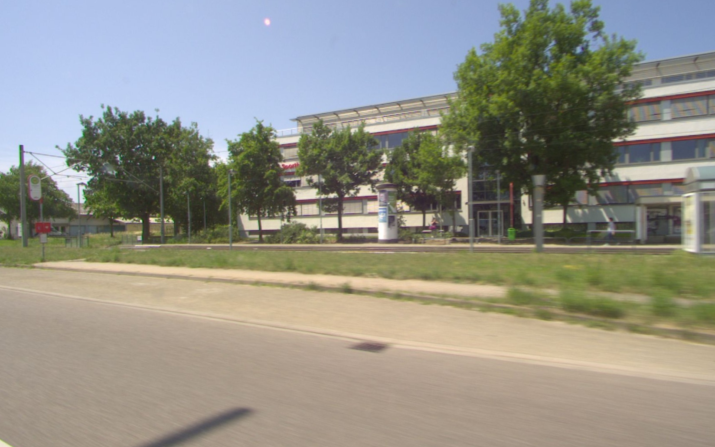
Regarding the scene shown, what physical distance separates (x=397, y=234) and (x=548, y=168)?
49.5 ft

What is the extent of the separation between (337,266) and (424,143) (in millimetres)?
20568

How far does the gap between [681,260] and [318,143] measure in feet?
85.6

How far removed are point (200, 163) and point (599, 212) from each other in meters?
36.8

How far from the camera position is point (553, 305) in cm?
711

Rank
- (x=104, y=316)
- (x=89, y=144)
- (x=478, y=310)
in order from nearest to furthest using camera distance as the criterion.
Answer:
(x=478, y=310)
(x=104, y=316)
(x=89, y=144)

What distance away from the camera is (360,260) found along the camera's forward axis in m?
15.4

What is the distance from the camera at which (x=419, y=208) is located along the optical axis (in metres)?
39.4

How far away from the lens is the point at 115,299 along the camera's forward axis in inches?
411

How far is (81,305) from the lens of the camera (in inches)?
385

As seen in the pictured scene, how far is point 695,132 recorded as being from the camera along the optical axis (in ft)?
106

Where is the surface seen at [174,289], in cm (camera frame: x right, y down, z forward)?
(-487, 169, 1144)

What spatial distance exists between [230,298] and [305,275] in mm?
2970

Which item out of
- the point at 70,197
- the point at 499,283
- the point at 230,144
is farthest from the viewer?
the point at 70,197

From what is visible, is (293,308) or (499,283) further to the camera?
(499,283)

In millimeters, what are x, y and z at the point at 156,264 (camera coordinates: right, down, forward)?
(-8092, 1589, 17457)

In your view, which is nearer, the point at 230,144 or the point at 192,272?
the point at 192,272

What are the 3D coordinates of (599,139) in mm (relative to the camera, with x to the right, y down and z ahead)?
(14509, -4801, 25110)

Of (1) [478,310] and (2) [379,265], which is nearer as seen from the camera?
(1) [478,310]

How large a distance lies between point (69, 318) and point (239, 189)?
1150 inches

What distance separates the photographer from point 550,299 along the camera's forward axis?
24.1ft

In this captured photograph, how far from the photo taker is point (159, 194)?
4456 centimetres

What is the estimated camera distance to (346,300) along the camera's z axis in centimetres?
907
